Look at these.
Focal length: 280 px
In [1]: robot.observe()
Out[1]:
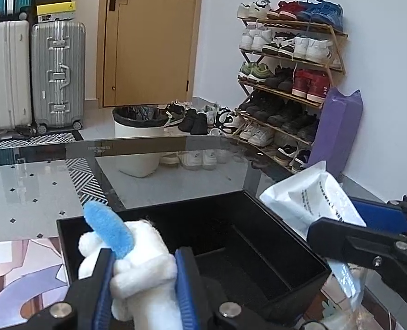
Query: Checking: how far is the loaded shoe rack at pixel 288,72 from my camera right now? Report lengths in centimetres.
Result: 164
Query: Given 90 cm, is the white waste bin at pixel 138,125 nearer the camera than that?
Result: no
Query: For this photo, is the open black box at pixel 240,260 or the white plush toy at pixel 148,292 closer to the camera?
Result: white plush toy
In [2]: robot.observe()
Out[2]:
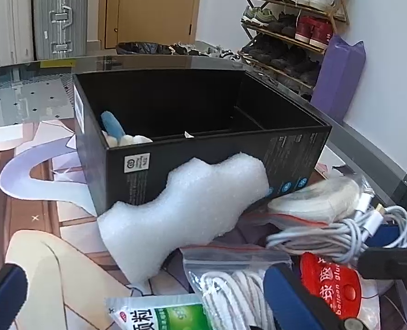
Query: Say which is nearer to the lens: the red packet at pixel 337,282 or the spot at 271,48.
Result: red packet at pixel 337,282
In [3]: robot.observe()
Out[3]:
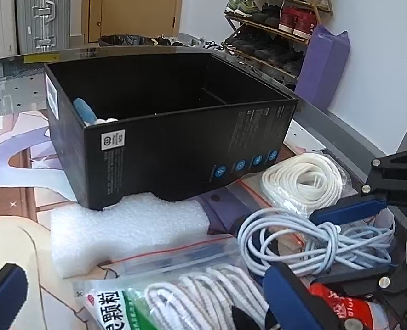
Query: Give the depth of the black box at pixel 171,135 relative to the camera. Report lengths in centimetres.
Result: 16
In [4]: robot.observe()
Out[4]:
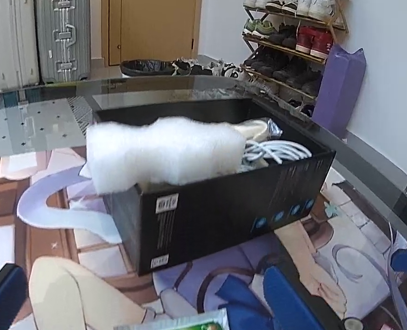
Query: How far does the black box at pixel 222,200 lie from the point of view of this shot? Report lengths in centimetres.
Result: 18
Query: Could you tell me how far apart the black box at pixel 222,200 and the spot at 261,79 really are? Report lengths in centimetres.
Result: 189
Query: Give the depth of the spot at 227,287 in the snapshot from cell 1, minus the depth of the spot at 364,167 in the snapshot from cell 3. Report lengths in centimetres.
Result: -11
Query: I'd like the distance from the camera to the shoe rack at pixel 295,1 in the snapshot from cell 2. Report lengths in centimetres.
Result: 133
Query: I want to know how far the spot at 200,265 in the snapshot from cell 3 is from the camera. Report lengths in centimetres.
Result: 15
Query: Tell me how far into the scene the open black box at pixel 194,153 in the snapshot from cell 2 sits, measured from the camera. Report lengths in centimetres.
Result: 15
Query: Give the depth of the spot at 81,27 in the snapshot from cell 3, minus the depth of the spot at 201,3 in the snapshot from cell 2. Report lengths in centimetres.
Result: -39
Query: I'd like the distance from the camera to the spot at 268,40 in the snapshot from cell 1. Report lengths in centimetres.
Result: 158
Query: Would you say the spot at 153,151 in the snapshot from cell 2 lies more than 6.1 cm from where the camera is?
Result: yes
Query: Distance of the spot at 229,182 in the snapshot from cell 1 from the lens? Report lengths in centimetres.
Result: 48
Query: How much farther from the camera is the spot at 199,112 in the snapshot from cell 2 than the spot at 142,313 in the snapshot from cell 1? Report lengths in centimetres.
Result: 19
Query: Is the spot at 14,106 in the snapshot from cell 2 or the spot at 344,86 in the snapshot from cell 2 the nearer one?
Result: spot at 14,106 in the snapshot from cell 2
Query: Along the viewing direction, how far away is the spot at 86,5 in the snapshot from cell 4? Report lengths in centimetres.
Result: 147
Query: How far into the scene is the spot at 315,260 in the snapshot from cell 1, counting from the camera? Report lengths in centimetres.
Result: 20
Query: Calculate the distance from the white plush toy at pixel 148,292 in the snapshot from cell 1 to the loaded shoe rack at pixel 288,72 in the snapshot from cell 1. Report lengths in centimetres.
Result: 176
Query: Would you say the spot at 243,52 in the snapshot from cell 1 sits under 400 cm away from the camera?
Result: yes
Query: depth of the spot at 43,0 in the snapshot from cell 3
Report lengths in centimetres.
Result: 131
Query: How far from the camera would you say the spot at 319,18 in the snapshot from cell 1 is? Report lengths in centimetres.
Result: 124
